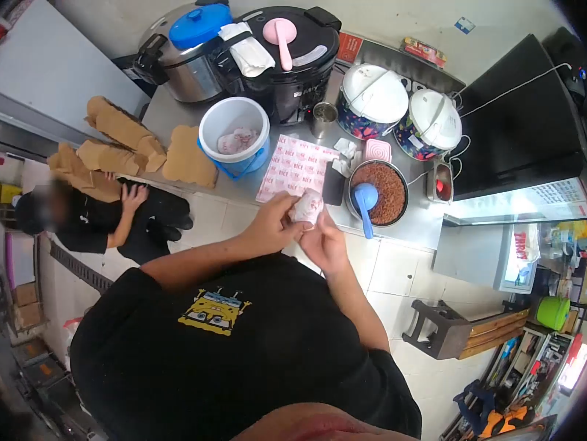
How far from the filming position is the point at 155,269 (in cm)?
36.9

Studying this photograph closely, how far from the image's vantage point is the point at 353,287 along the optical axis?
45.6 centimetres

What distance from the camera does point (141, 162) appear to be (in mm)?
786

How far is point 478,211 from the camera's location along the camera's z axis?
112.3cm

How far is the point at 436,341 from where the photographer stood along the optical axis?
1.174m

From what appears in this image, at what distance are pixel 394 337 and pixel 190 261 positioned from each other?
1.886 meters

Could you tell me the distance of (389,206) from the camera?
737 millimetres

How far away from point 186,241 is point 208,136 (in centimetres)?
112.0

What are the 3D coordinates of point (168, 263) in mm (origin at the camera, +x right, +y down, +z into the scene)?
(-238, 83, 380)

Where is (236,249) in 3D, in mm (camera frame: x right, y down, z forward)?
(-106, 54, 409)

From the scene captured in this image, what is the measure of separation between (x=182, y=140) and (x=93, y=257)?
1.806 meters

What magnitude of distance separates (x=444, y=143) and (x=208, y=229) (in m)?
1.576

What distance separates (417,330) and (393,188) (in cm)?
133.4

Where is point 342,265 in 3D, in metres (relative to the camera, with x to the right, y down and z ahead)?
(0.103, 0.093, 0.457)

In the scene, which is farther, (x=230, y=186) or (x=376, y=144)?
(x=230, y=186)

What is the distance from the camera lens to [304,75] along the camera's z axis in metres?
0.600

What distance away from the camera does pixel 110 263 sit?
152.8cm

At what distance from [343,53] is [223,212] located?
1.308 m

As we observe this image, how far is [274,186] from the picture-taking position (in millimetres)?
848
